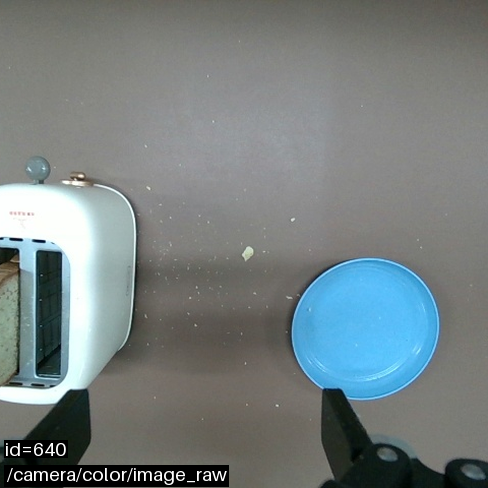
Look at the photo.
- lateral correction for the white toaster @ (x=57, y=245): Left.
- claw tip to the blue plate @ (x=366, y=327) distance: 43 centimetres.
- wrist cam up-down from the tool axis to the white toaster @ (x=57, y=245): 5 centimetres up.
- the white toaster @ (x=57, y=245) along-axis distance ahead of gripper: 21 centimetres.
